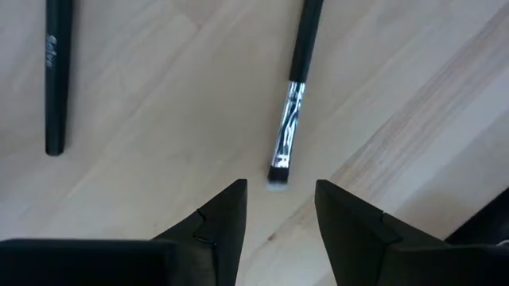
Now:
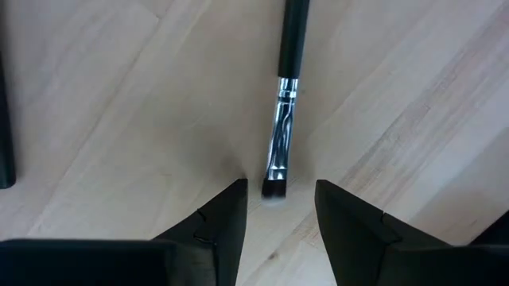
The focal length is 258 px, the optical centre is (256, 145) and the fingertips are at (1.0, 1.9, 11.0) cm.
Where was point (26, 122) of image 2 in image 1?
[80, 103]
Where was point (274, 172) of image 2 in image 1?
[279, 161]
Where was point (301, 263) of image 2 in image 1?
[296, 245]
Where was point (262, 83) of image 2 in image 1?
[273, 87]
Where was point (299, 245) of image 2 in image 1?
[296, 228]
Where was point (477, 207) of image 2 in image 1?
[451, 208]
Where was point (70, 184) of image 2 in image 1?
[106, 158]
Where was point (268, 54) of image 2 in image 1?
[281, 62]
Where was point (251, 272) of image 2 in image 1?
[251, 251]
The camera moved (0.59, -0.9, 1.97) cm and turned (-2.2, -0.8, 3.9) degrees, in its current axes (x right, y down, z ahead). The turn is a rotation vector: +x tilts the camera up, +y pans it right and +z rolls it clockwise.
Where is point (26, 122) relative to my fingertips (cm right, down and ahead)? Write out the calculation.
Same point in image 1: (80, 103)
Lens distortion: small
With the camera's turn undone = (80, 103) rotated by (2.2, 0.8, -3.9) degrees = (81, 105)
Disparity in x = 81 - 26 = 55 px
Pixels from centre = 81 - 256 = -175 px
Depth = (focal length * move right - pixels from centre * move ahead) / disparity = (258 * 0.59 - (-175) * 1.97) / 55 = (152.22 - (-344.75)) / 55 = 496.97 / 55 = 9.0 cm
Right of the camera = (x - centre x) * depth / focal length = (26 - 256) * 9.0 / 258 = -8.0 cm
Down from the camera = (y - centre y) * depth / focal length = (122 - 145) * 9.0 / 258 = -0.8 cm
From the fingertips = (right, down, depth) - fingertips = (-8.0, -0.8, 9.0) - (1.0, 1.9, 11.0) = (-9.0, -2.7, -2.0) cm
Would the fingertips close on that exact spot? no
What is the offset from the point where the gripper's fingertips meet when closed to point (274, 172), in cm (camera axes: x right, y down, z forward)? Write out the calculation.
Same point in image 1: (279, 161)
Lens distortion: small
With the camera's turn undone = (279, 161) rotated by (2.2, 0.8, -3.9) degrees = (283, 149)
Disparity in y = 149 - 172 = -23 px
Pixels from centre = 149 - 145 = 4 px
Depth = (focal length * move down - pixels from centre * move ahead) / disparity = (258 * (-0.9) - 4 * 1.97) / (-23) = (-232.2 - 7.88) / (-23) = -240.08 / (-23) = 10.4 cm
Right of the camera = (x - centre x) * depth / focal length = (274 - 256) * 10.4 / 258 = 0.7 cm
Down from the camera = (y - centre y) * depth / focal length = (172 - 145) * 10.4 / 258 = 1.1 cm
From the fingertips = (right, down, depth) - fingertips = (0.7, 1.1, 10.4) - (1.0, 1.9, 11.0) = (-0.3, -0.8, -0.6) cm
Would the fingertips close on that exact spot? yes
